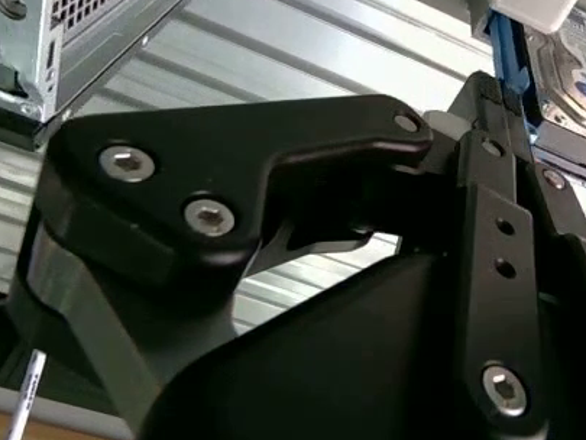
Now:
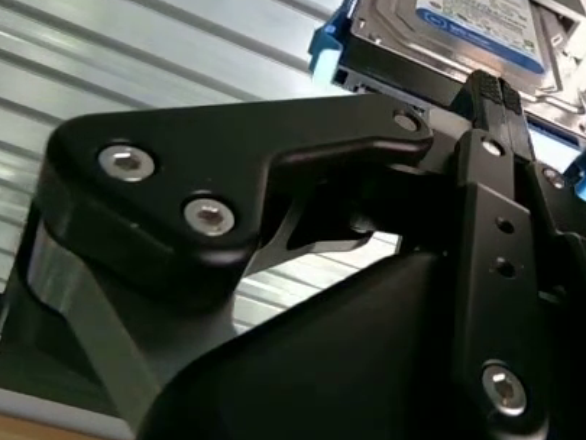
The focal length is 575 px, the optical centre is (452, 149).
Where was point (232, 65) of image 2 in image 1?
hidden
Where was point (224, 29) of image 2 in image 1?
[337, 76]
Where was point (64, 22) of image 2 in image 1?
[184, 69]
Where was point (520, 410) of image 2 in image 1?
on the gripper
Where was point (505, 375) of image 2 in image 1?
on the gripper
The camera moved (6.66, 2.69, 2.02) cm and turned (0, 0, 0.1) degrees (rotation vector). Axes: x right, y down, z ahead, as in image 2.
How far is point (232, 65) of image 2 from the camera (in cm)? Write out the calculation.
Same point in image 1: hidden, so can't triangulate
Estimated depth ≈ 37.4 cm
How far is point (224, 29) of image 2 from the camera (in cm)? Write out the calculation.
Same point in image 1: (337, 76)
Lens distortion: small
Without the rotation = (337, 76) rotated by (0, 0, -0.1) degrees = (337, 76)
Parallax in x = 337 - 224 = 113 px
Pixels from centre = 337 - 452 = -115 px
Depth = (focal length × move right - pixels from centre × move ahead) / parallax = (575 × 6.66 - (-115) × 2.02) / 113 = (3829.5 - (-232.3)) / 113 = 4061.8 / 113 = 35.9 cm
